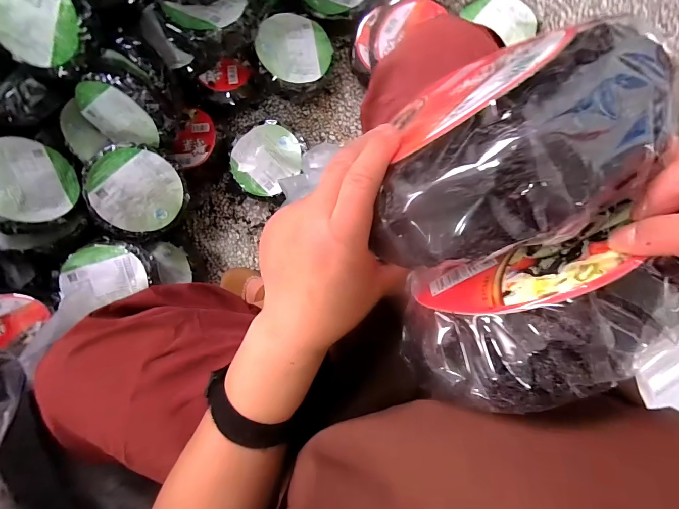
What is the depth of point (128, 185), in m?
0.632
